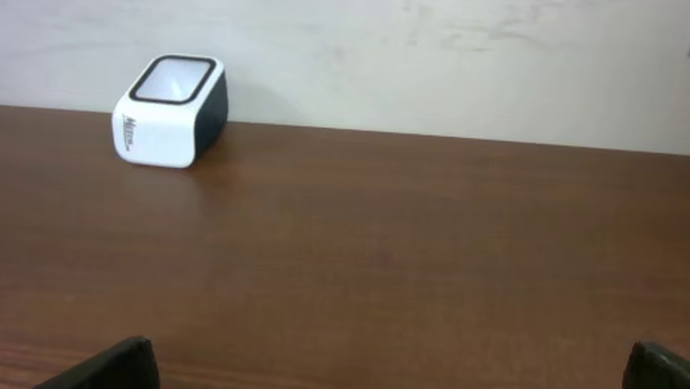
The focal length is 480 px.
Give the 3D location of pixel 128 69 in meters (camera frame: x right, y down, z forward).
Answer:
(-0.273, -0.160, 0.634)

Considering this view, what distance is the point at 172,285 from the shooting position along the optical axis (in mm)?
372

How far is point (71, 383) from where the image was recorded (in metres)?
0.077

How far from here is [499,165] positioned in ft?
1.804

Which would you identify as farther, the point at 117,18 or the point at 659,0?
the point at 117,18

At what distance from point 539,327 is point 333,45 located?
0.400 meters

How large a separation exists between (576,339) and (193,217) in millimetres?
334

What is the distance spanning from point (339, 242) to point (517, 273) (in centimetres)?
15.1

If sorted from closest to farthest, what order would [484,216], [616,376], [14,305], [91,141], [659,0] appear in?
[616,376] → [14,305] → [484,216] → [659,0] → [91,141]

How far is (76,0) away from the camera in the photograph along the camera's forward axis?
1.969ft

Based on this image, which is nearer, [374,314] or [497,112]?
[374,314]

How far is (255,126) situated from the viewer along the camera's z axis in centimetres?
63.3

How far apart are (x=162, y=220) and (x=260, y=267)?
4.64 inches

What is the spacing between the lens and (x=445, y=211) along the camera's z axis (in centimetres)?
46.2

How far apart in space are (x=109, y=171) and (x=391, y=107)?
327mm

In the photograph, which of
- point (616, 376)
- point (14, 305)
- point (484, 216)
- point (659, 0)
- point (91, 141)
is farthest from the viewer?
point (91, 141)

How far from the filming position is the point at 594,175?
53.1 cm

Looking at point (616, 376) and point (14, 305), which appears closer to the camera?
point (616, 376)

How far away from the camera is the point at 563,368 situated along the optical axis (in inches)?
11.78

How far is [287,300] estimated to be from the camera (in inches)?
14.02

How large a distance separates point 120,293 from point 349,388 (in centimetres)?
18.5

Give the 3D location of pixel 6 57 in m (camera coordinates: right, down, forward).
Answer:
(-0.430, -0.176, 0.650)

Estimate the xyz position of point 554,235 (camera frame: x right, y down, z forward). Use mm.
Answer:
(193, 38, 428)
